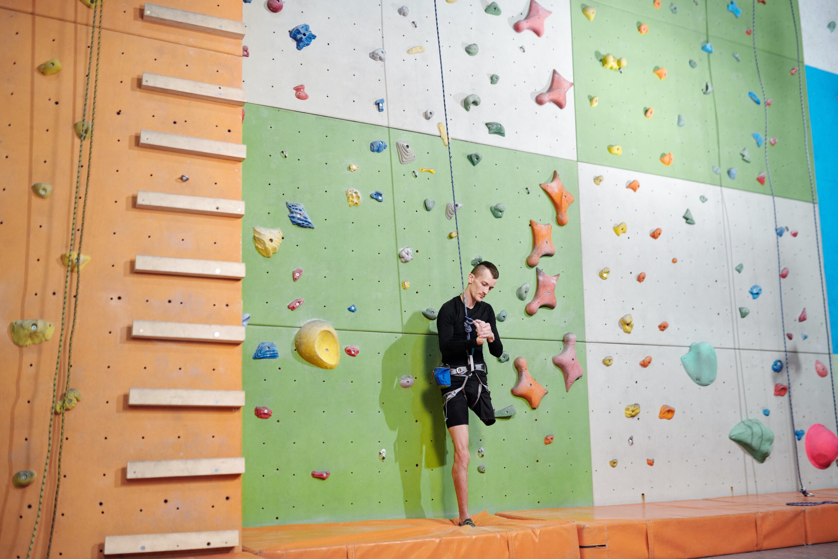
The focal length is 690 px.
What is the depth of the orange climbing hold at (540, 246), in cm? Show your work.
Endpoints: (535, 221), (531, 267)
True size ~ 30.6 cm
Apparent size = sqrt((535 - 531)**2 + (267 - 221)**2) = 46 px
Depth = focal length * true size / apparent size = 690 * 30.6 / 46 = 459.0 cm
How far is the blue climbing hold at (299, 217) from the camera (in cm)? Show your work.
Endpoints: (286, 202), (314, 228)
True size ~ 20.9 cm
Apparent size = sqrt((314 - 286)**2 + (228 - 202)**2) = 38 px
Depth = focal length * true size / apparent size = 690 * 20.9 / 38 = 379.5 cm
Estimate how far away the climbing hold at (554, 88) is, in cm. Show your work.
Endpoints: (558, 73), (538, 104)
True size ~ 26.2 cm
Apparent size = sqrt((558 - 538)**2 + (104 - 73)**2) = 37 px
Depth = focal length * true size / apparent size = 690 * 26.2 / 37 = 488.6 cm
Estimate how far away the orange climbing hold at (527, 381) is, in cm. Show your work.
Endpoints: (513, 361), (540, 400)
True size ~ 29.8 cm
Apparent size = sqrt((540 - 513)**2 + (400 - 361)**2) = 47 px
Depth = focal length * true size / apparent size = 690 * 29.8 / 47 = 437.5 cm
